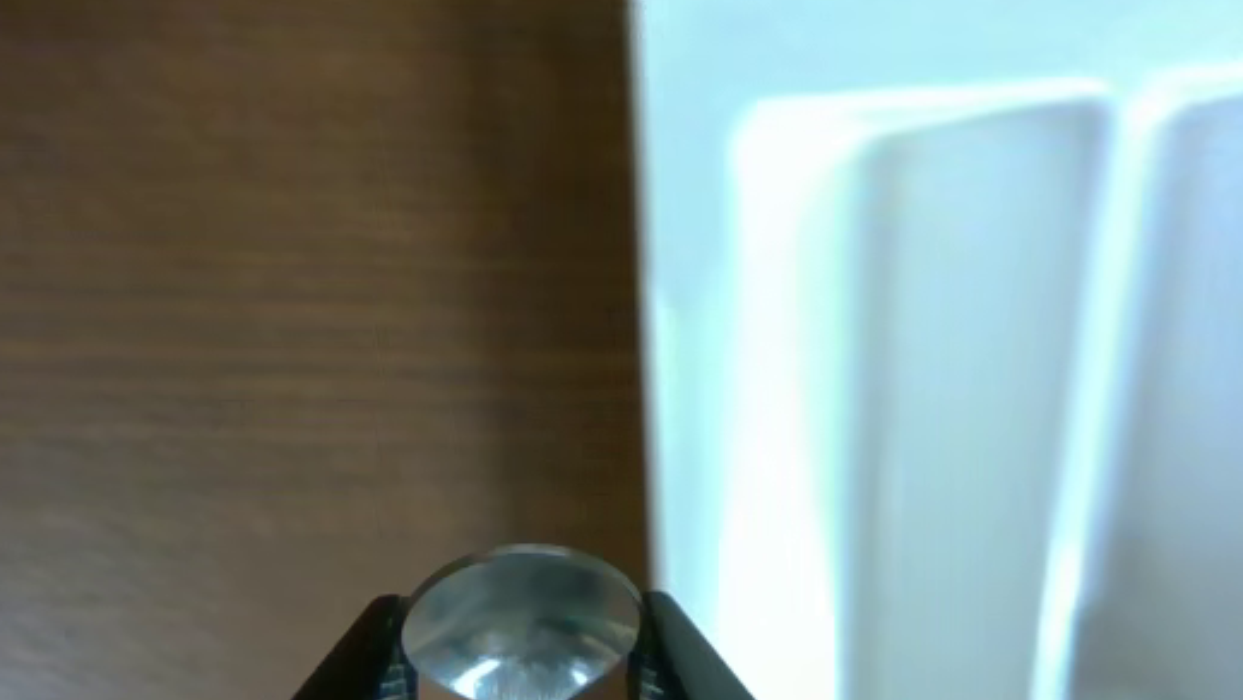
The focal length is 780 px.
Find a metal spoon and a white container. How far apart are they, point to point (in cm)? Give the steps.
Metal spoon: pixel (522, 612), depth ≈ 9.7 cm
White container: pixel (967, 155), depth ≈ 18.6 cm
Gap in the image plane ≈ 13.3 cm
Depth gap = 18.6 - 9.7 = 8.9 cm
Distance = √(gap in the image plane² + depth gap²) = √(13.3² + 8.9²) = 16.0 cm
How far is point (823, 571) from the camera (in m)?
0.218
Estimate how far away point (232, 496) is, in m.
0.189
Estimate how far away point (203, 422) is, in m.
0.183
